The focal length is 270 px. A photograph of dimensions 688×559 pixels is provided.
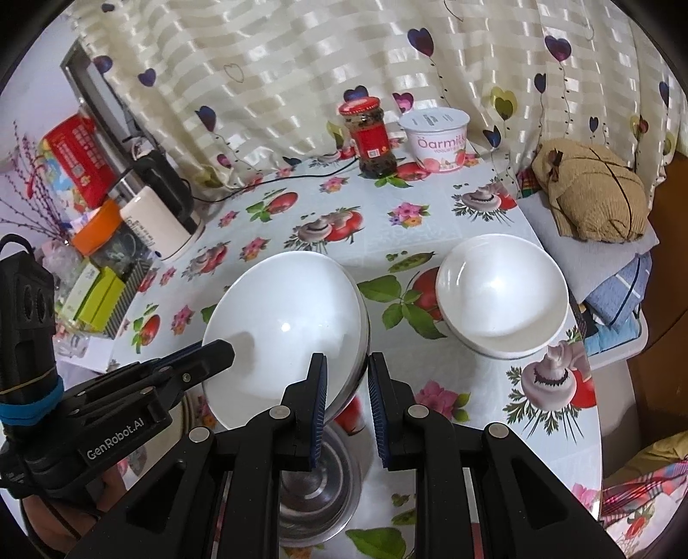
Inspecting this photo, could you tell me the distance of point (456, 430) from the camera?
7.1 centimetres

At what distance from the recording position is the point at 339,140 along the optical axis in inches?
19.53

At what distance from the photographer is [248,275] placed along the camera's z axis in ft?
0.554

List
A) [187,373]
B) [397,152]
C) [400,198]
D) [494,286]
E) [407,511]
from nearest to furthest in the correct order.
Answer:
[187,373] → [407,511] → [494,286] → [400,198] → [397,152]

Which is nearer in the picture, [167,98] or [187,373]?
[187,373]

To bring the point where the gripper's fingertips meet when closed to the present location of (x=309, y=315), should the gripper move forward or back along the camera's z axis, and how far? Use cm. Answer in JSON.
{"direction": "forward", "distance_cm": 4.4}

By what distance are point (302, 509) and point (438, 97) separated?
66.2 centimetres

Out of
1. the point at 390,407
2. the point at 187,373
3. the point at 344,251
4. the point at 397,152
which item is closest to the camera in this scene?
the point at 390,407

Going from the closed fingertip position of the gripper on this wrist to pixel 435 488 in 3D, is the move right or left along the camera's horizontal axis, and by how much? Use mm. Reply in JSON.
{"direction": "right", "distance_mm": 20}

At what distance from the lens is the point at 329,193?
0.437 metres

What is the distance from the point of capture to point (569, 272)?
37.9 centimetres

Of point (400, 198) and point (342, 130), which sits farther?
point (342, 130)

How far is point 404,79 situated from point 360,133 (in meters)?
0.186

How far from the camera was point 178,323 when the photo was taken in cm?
37.2

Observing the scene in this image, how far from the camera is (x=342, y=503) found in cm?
16.8

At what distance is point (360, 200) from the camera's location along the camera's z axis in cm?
39.5

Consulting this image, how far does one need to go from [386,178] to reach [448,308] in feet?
1.005

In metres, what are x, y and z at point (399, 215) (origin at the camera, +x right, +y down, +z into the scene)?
(0.076, -0.105, 0.345)

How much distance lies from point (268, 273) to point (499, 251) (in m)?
0.190

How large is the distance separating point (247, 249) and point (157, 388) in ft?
1.142

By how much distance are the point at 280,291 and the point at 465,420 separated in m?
0.176

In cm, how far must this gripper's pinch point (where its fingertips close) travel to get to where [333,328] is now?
3.8

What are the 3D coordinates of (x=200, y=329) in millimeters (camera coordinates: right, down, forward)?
(-210, 54, 345)

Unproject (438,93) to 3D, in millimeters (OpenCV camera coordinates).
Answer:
(188, -393, 390)

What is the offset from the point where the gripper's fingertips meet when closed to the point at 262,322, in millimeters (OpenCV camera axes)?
(-57, -16, 47)

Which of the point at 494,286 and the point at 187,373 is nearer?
the point at 187,373

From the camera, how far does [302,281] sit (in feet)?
0.546
